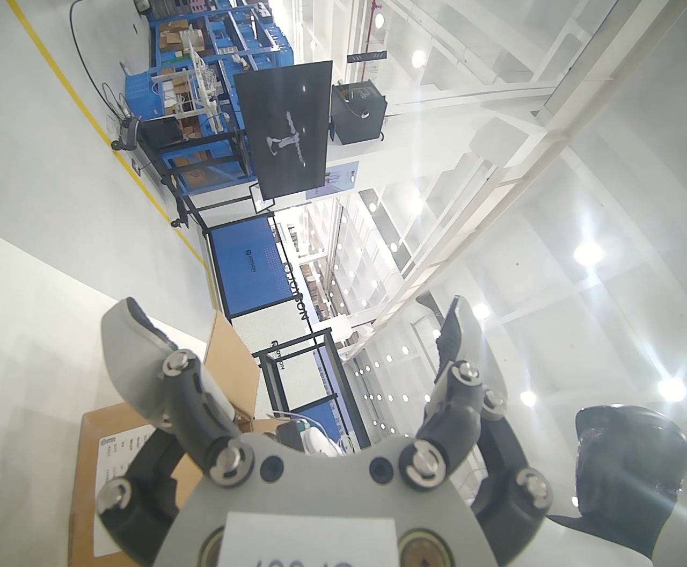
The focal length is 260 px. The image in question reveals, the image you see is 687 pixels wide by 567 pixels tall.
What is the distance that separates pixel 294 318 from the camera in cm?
343.0

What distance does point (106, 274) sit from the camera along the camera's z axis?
4.701ft

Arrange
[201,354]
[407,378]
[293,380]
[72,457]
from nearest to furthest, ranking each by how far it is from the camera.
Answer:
[72,457] → [201,354] → [293,380] → [407,378]

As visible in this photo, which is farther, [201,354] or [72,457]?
[201,354]

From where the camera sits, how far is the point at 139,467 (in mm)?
71

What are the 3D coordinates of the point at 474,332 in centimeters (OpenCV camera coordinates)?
(5.7, 1.7, 9.9)

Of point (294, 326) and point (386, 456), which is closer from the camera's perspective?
point (386, 456)

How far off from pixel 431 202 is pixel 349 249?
1917 millimetres

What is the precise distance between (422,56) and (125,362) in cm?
436.9

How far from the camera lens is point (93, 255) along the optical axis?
135.7 centimetres

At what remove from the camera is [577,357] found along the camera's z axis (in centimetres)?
355.7

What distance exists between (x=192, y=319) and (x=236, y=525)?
2.786 metres

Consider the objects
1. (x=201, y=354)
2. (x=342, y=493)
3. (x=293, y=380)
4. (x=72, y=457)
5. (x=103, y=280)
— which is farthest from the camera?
(x=293, y=380)

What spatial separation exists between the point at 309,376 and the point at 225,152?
2.737 m

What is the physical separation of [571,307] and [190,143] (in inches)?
206.24

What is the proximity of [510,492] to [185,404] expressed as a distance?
9.2 centimetres

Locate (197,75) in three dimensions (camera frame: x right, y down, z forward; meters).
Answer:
(-1.283, -2.085, 2.397)

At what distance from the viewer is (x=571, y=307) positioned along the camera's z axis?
3.514 meters

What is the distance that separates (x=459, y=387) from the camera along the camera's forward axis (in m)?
0.077

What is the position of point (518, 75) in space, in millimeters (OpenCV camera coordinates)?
(2094, -2343, 2614)

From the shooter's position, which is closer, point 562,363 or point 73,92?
point 73,92

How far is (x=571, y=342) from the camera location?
358.5 cm

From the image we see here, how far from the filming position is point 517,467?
0.067m
